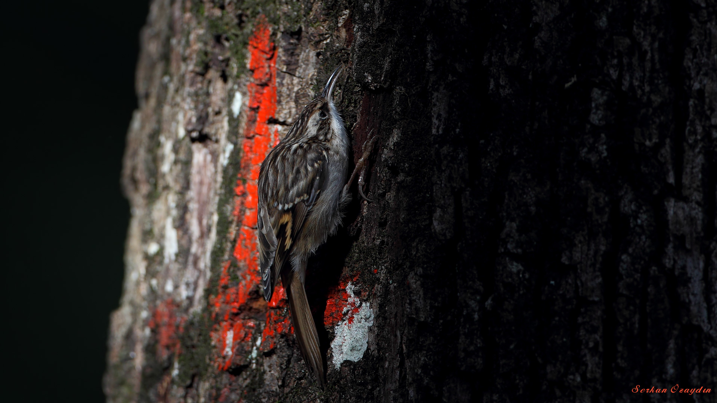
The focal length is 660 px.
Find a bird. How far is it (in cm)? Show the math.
Pixel: (302, 209)
Edge pixels: (319, 385), (336, 69)
Size in the image = sqrt((336 - 319)**2 + (385 - 69)**2) = 316 px
True size ~ 12.2 cm
Depth = focal length * true size / size in the image = 660 * 12.2 / 316 = 25.5 cm
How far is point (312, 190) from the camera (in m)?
0.266
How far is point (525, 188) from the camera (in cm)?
17.7
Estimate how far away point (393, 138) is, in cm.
19.9
